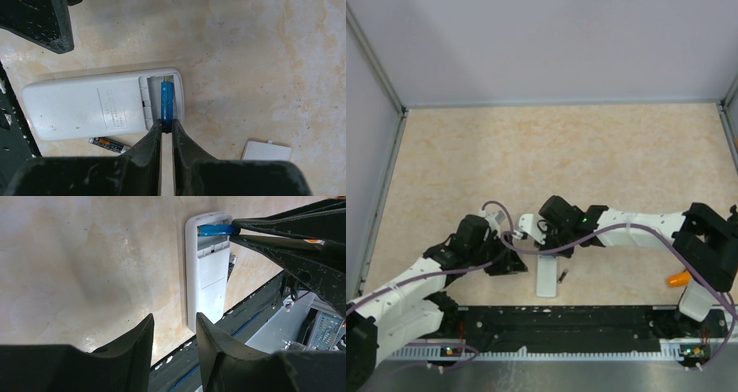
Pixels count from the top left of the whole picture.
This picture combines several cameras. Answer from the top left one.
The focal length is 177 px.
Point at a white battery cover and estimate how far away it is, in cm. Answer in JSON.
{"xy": [267, 150], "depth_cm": 18.2}
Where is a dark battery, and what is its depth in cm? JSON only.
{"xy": [108, 143], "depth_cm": 17.0}
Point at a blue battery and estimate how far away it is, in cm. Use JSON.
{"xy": [166, 102], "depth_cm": 14.4}
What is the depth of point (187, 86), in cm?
16.1
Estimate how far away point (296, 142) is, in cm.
18.4
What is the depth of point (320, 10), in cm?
14.5
